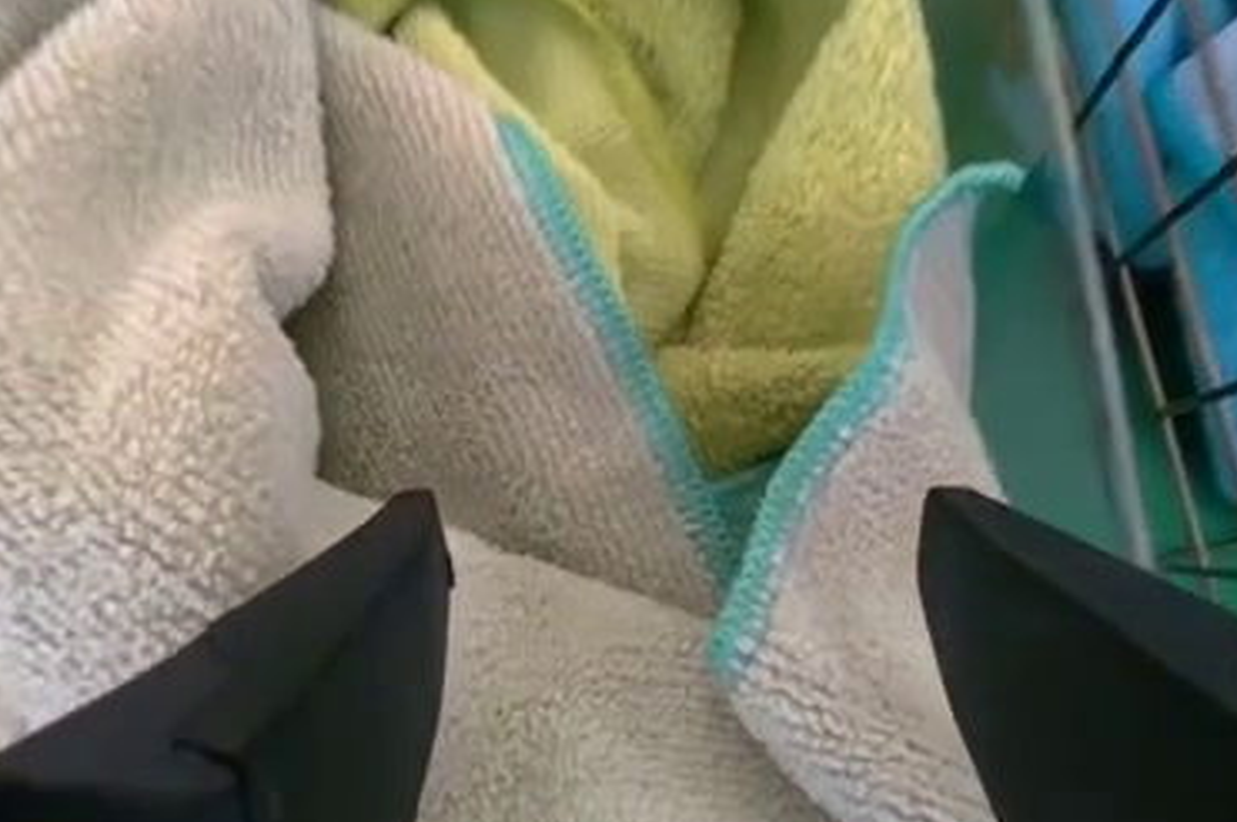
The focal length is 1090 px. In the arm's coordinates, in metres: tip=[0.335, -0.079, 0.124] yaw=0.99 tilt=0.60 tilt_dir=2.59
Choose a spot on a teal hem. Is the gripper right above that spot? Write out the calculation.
Teal hem: at (596, 282)
Where the gripper would land: (651, 588)
Error right in the picture: about -0.008 m
Error up in the picture: about 0.045 m
Picture right, in the arm's axes = (cos(yaw), sin(yaw)) = (cos(0.99), sin(0.99)) = (0.549, 0.836)
Picture up, in the arm's axes = (-sin(yaw), cos(yaw)) = (-0.836, 0.549)
Move = error right * picture right + error up * picture up = -0.008 * (0.549, 0.836) + 0.045 * (-0.836, 0.549) = (-0.042, 0.018) m
New position = tip + move = (0.335, -0.079) + (-0.042, 0.018) = (0.293, -0.061) m
Length of the move = sqrt((-0.042)^2 + 0.018^2) = 0.046 m
Lined up (within 0.02 m)? 0.046 >= 0.02, so no
